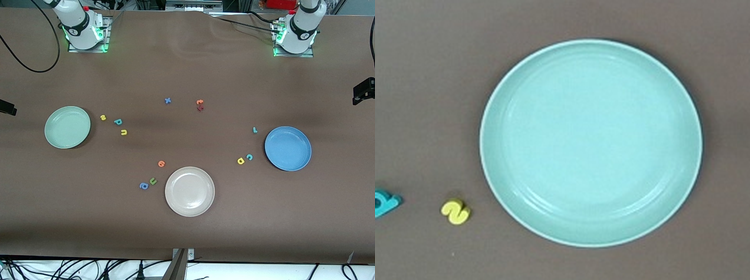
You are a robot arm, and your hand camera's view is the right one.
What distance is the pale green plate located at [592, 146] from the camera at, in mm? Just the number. 520
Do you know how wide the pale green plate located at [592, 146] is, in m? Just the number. 0.200
